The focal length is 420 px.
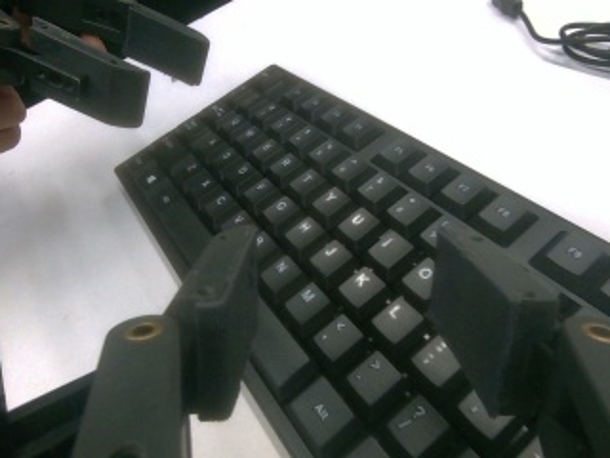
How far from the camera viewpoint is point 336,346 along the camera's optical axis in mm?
143

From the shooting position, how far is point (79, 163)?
300mm

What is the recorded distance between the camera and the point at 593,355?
0.06m

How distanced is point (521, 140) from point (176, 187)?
183mm

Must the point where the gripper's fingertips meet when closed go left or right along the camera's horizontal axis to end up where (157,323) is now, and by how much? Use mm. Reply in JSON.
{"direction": "left", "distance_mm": 34}

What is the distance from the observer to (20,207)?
0.28 meters

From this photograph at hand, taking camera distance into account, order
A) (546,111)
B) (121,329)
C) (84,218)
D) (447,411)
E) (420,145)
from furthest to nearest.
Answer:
1. (84,218)
2. (546,111)
3. (420,145)
4. (447,411)
5. (121,329)

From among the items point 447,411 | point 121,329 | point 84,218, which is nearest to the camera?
point 121,329

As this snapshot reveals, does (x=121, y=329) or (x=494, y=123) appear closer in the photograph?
(x=121, y=329)

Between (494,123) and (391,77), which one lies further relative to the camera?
(391,77)

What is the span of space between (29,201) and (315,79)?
8.53 inches

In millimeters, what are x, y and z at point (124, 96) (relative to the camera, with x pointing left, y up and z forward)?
(64, 47, 146)

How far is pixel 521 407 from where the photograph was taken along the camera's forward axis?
7.3cm

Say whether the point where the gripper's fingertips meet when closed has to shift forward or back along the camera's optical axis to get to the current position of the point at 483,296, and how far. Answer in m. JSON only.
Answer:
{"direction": "back", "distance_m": 0.035}

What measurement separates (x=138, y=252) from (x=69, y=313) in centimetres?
4.5

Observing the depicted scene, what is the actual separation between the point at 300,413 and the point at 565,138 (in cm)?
18.1

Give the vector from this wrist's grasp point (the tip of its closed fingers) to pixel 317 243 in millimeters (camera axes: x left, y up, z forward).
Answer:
(4, 3, 63)

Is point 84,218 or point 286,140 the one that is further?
point 84,218

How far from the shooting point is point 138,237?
0.23 m

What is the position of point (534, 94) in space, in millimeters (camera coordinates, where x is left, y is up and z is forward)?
(-128, 75, 229)

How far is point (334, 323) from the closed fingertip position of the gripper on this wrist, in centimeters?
4.4

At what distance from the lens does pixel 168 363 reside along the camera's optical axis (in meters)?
0.06

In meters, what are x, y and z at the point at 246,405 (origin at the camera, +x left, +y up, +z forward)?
(0.022, -0.068, 0.158)

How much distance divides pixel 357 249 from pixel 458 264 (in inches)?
3.26

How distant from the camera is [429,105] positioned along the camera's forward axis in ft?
0.80

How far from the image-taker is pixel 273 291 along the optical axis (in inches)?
6.46

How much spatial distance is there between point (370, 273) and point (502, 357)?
8.6 cm
